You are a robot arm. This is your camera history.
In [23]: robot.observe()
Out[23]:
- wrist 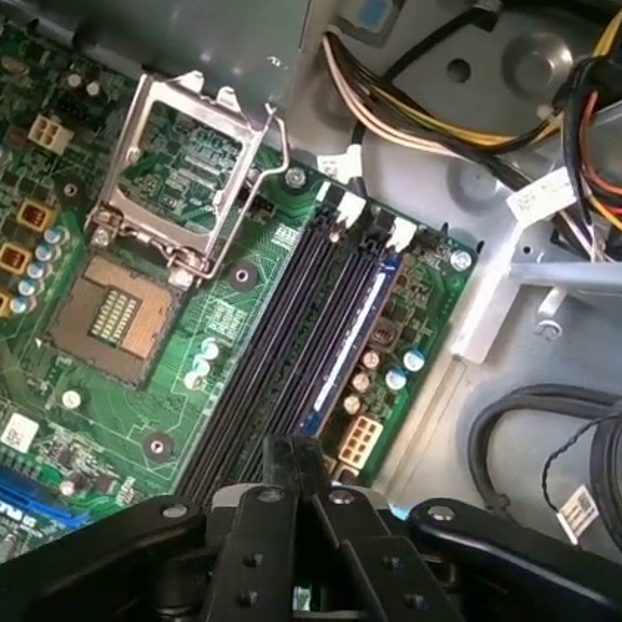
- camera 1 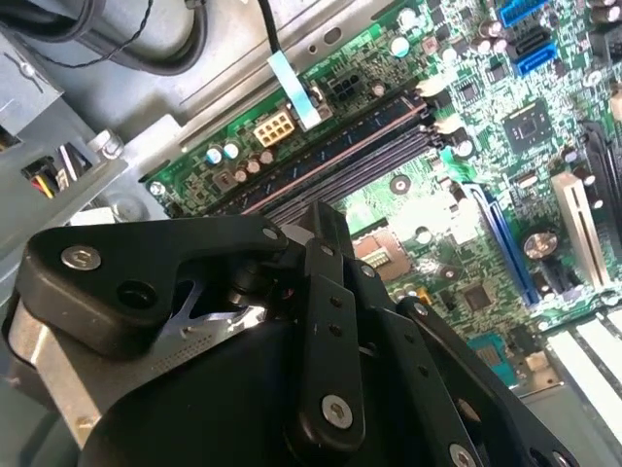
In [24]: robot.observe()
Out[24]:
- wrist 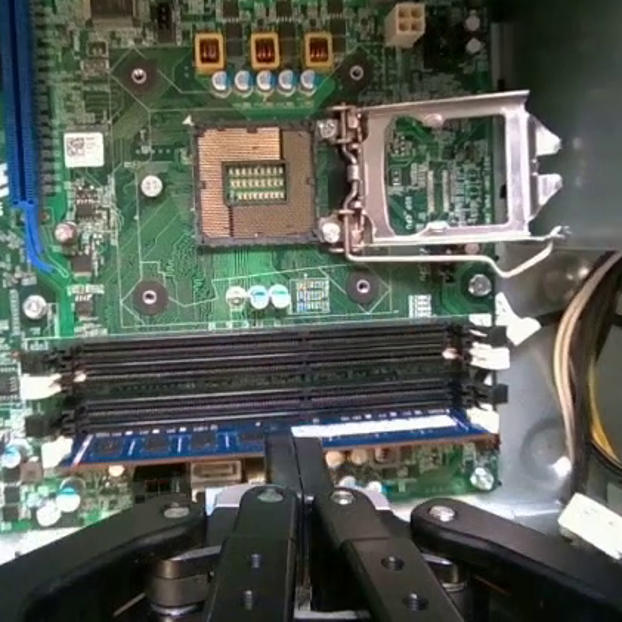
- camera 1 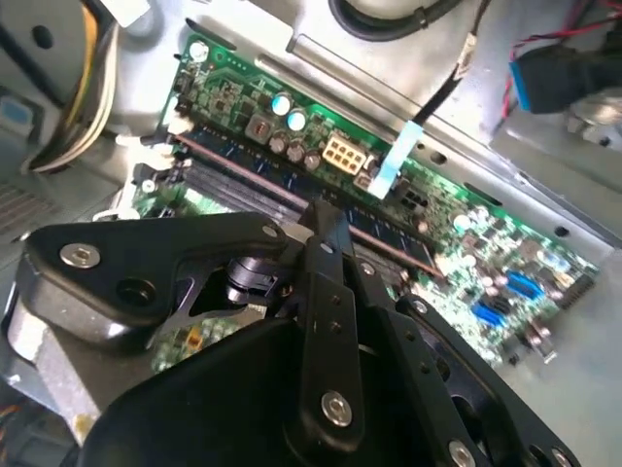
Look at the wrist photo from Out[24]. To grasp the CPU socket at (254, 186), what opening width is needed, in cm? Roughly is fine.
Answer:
4
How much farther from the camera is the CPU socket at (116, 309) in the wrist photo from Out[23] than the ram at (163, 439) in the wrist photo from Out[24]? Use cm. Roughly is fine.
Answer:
4
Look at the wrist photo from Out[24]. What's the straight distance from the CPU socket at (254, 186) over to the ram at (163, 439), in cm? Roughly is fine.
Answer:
9
